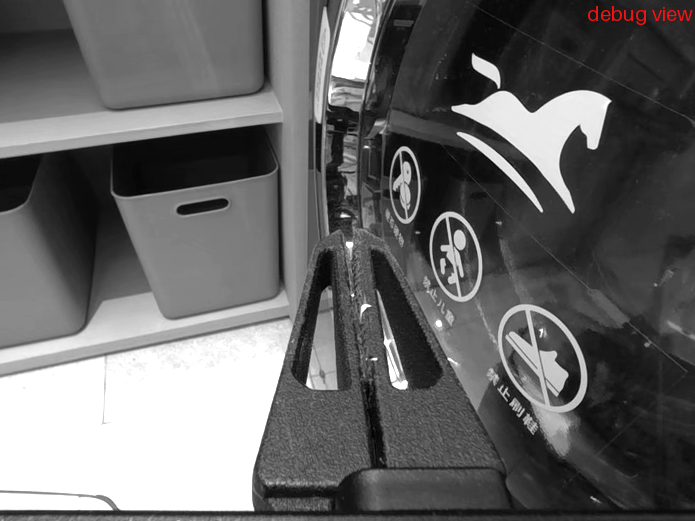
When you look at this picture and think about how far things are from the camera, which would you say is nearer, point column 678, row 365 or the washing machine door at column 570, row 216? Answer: Point column 678, row 365.
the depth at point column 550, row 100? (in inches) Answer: ~8.0 inches.
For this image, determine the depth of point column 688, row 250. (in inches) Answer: ~6.2 inches.
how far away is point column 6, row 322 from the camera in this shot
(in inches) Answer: ~30.0 inches.
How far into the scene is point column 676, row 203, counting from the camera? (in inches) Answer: ~6.3 inches.
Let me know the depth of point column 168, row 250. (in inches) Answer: ~29.5 inches.
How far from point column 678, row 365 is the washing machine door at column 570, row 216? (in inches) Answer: ~2.6 inches.
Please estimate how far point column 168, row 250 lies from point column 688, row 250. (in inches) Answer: ~28.1 inches.
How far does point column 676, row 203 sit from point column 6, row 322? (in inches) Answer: ~36.3 inches.
